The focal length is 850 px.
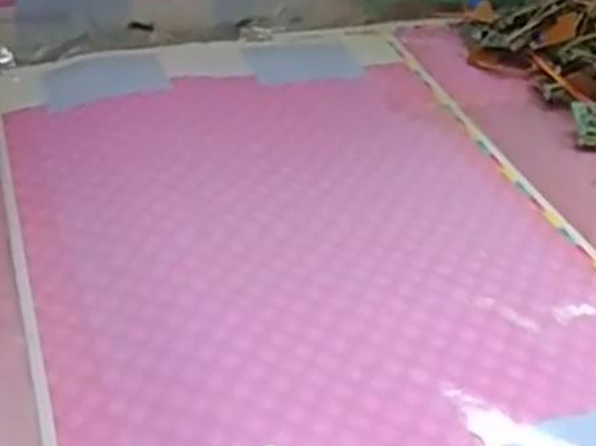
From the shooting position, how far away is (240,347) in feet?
1.703

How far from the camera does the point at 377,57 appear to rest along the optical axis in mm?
832

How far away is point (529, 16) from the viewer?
0.839m

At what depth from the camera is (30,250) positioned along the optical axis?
1.919 feet

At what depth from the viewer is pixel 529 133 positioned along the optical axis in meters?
0.771

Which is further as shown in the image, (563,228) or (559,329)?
(563,228)

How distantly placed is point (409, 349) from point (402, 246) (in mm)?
92

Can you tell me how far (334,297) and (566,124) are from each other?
337 mm

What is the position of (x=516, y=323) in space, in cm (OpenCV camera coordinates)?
(14.1, 6.4, 57.2)

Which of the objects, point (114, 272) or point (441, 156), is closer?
point (114, 272)

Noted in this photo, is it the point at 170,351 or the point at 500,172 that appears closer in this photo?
the point at 170,351

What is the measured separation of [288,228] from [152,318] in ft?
0.424

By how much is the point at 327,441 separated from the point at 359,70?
42.7 cm

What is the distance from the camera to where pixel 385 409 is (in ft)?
1.654

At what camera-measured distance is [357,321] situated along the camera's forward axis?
0.556m

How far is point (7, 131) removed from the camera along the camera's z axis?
676 millimetres

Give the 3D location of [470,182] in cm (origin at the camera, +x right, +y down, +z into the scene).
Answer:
(13.7, -3.3, 69.3)

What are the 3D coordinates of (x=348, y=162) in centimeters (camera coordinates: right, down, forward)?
(4.0, -4.9, 69.0)

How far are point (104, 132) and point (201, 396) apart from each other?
27.2 cm

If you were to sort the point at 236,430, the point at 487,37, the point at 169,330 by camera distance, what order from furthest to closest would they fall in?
the point at 487,37 → the point at 169,330 → the point at 236,430

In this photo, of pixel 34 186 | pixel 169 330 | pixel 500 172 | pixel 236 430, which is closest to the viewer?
pixel 236 430

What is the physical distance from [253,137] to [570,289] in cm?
26.5

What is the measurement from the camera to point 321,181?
665mm
